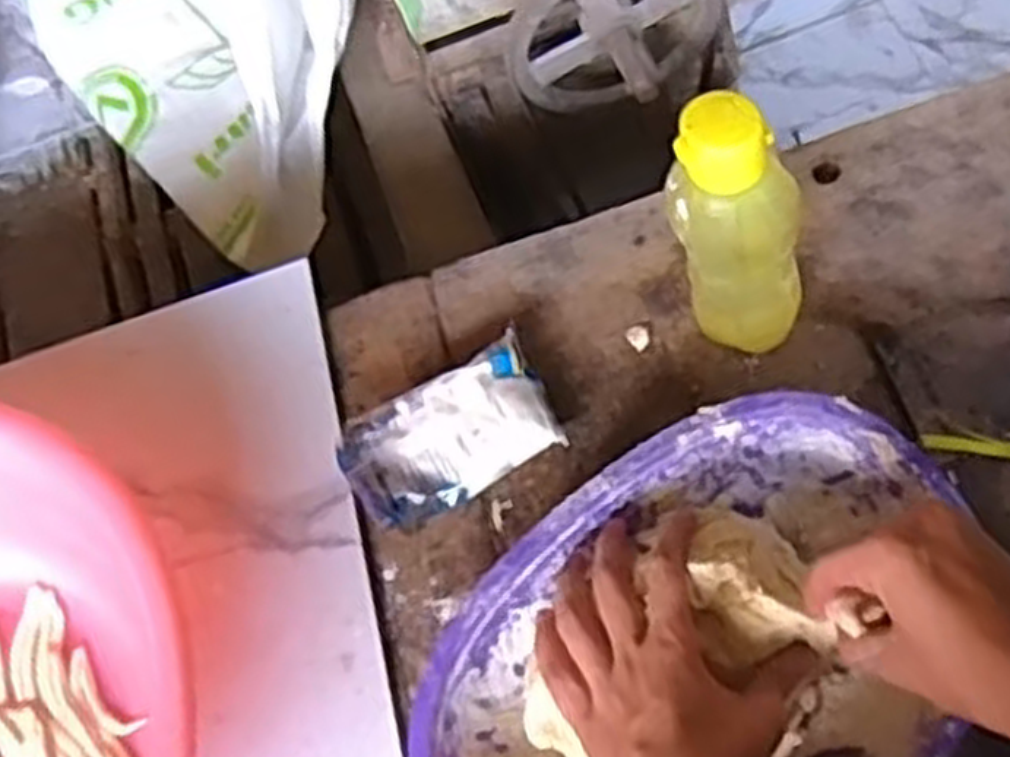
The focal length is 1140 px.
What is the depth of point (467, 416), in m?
0.681
